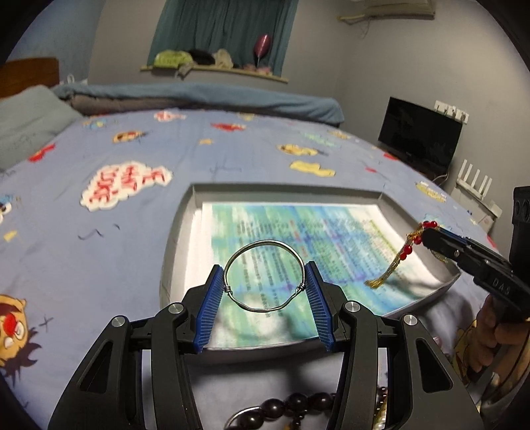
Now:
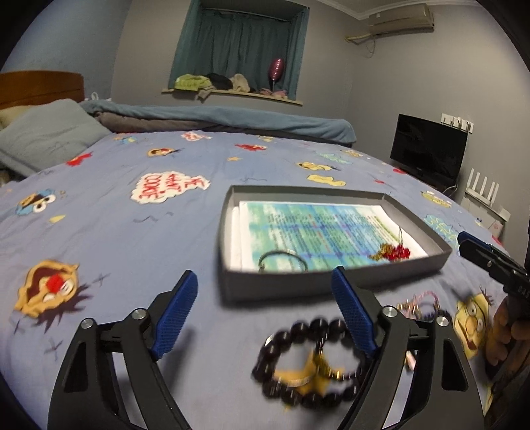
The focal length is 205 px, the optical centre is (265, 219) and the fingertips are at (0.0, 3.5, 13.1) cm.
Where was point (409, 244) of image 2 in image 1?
[411, 259]
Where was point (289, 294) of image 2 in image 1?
[258, 359]
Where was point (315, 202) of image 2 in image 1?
[298, 203]
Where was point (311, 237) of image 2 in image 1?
[292, 257]
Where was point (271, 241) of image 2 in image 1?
[239, 265]
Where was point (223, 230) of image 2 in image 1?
[172, 251]
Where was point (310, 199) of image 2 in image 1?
[292, 199]
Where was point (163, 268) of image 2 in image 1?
[109, 306]
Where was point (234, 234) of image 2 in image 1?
[191, 254]
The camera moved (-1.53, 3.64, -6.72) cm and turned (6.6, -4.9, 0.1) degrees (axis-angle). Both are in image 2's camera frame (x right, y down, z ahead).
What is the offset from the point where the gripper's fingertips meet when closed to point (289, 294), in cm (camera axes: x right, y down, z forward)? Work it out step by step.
In image 1: (258, 359)
Lens distortion: too large to triangulate
Depth ≈ 16.4 cm
Right of the camera ≈ 2.0 cm
Down from the camera ≈ 6.4 cm
Offset = (right, down, depth) - fingertips = (2.0, 6.4, 16.4) - (0.0, 3.5, 13.1) = (2.0, 2.9, 3.3) cm
Would the fingertips close on that exact spot? no
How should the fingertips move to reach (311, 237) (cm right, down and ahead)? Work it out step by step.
In image 1: (292, 257)
Lens distortion: small
Without the rotation = (292, 257) rotated by (-6.6, 4.9, -0.1) degrees = (311, 283)
Shift in y = 283 - 237 = 46 px
Pixels from centre = 283 - 219 = 64 px
Depth = (focal length · move down - pixels from centre · move ahead) / shift = (205 · 3.64 - 64 · (-6.72)) / 46 = (746.2 - (-430.08)) / 46 = 1176.28 / 46 = 25.6 cm
Right of the camera ≈ 5.9 cm
Down from the camera ≈ 2.4 cm
Offset = (right, down, depth) - fingertips = (5.9, 2.4, 25.6) - (0.0, 3.5, 13.1) = (5.9, -1.1, 12.5) cm
Would the fingertips close on that exact spot? no
